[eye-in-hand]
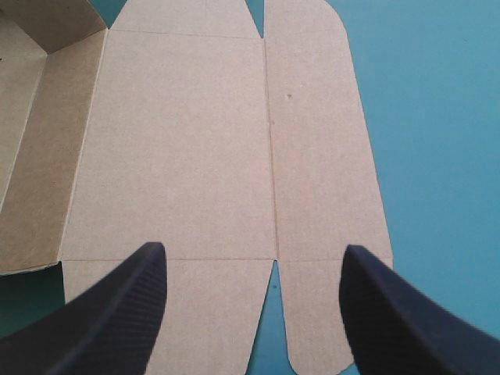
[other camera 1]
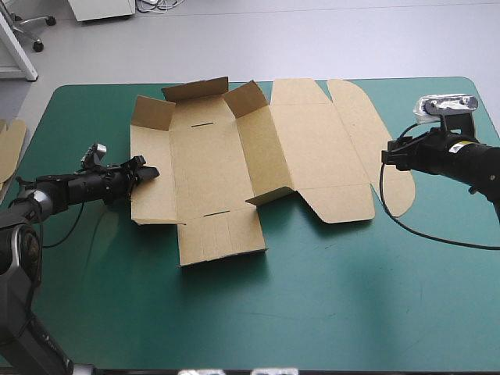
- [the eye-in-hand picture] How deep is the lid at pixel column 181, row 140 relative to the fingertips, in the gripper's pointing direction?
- 28.3cm
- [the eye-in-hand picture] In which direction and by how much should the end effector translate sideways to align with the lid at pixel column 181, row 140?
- Left 7.3cm
